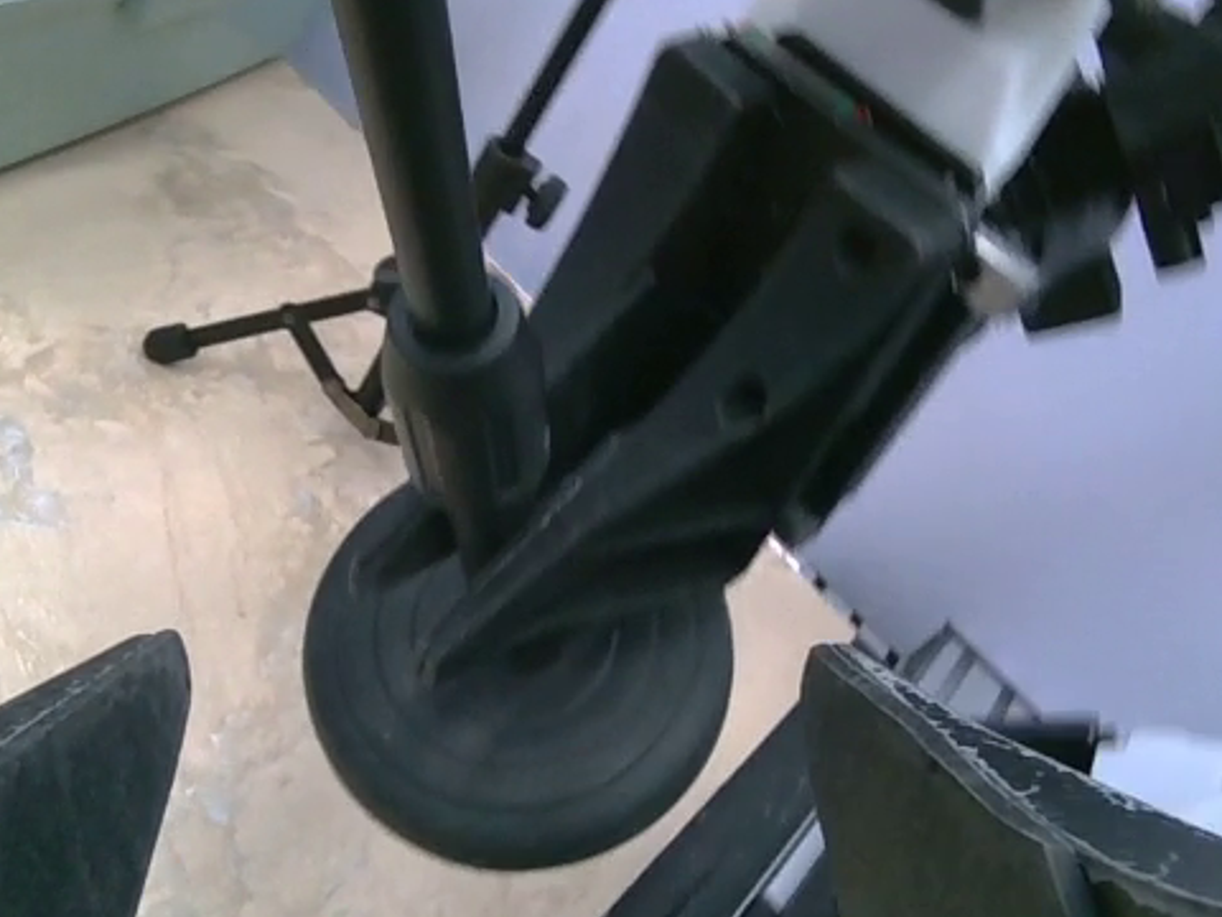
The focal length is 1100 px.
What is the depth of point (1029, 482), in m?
0.597
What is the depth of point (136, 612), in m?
0.393
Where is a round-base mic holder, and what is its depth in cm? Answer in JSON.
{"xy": [520, 757], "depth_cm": 24.9}
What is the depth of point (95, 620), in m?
0.383
